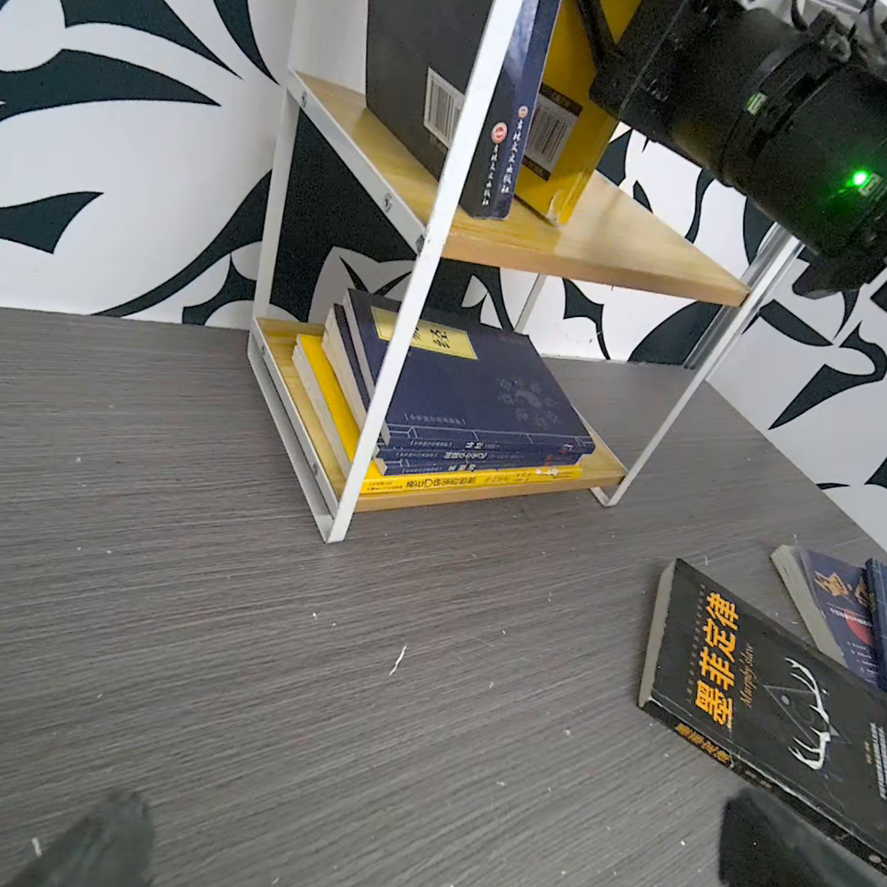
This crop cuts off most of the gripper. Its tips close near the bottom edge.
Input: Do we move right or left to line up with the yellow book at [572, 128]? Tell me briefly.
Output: I'm going with right.
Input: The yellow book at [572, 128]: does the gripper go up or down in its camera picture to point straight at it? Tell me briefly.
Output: It's up.
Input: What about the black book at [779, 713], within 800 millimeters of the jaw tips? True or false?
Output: true
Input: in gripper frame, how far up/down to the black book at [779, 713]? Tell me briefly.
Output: Shift 243 millimeters down.
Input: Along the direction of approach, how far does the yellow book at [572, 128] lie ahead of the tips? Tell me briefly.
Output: Around 312 millimeters forward.
